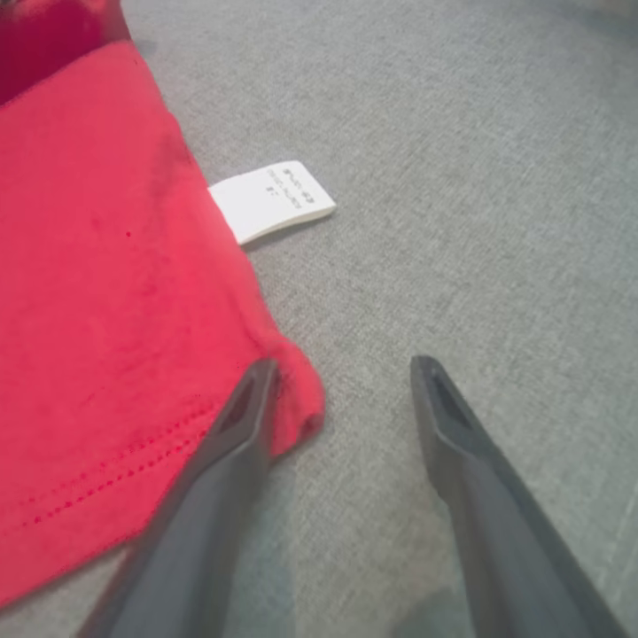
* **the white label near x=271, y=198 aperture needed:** 3.0 cm
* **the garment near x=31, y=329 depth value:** 11.3 cm
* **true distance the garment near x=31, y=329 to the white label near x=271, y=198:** 7.3 cm
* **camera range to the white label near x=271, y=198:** 13.2 cm
